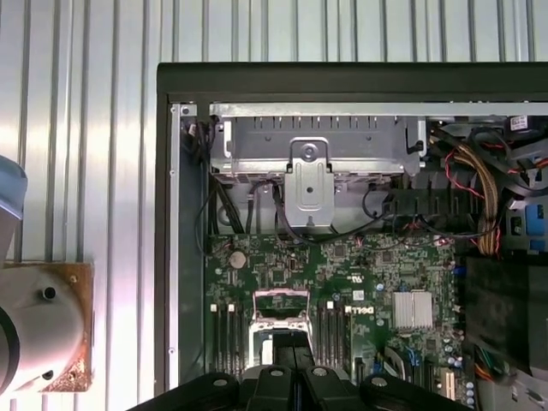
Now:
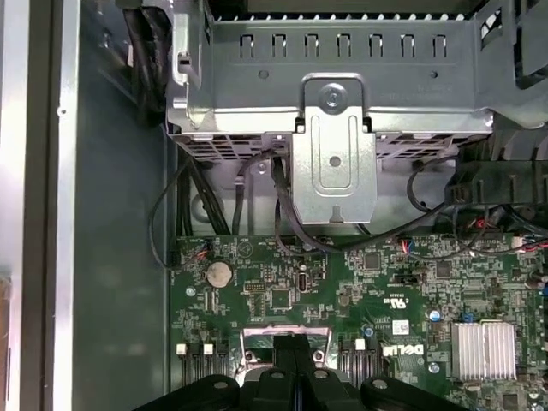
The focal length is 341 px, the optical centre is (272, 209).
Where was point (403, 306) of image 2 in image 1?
[360, 281]
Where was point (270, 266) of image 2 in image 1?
[271, 254]
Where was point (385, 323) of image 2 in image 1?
[348, 292]
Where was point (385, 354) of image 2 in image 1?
[346, 310]
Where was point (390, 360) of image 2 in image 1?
[349, 315]
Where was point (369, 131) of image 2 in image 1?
[330, 172]
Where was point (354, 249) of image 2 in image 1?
[327, 243]
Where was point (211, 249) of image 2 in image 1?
[232, 243]
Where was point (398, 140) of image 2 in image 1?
[351, 175]
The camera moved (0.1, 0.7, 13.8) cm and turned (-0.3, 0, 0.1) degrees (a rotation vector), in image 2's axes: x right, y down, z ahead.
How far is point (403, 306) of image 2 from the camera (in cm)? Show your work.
Same point in image 1: (360, 281)
Lens distortion: small
With the camera's turn undone = (360, 281) rotated by (0.3, 0, -0.1) degrees = (360, 279)
Parallax in x = 360 - 403 = -43 px
Pixels from centre = 360 - 272 = 88 px
Depth = (focal length * move right - pixels from centre * move ahead) / parallax = (341 * 0.1 - 88 * 13.8) / (-43) = (34.1 - 1214.4) / (-43) = -1180.3 / (-43) = 27.4 cm
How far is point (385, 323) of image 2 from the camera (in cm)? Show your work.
Same point in image 1: (348, 292)
Lens distortion: small
With the camera's turn undone = (348, 292) rotated by (0.3, 0, -0.1) degrees = (348, 290)
Parallax in x = 348 - 385 = -37 px
Pixels from centre = 348 - 272 = 76 px
Depth = (focal length * move right - pixels from centre * move ahead) / parallax = (341 * 0.1 - 76 * 13.8) / (-37) = (34.1 - 1048.8) / (-37) = -1014.7 / (-37) = 27.4 cm
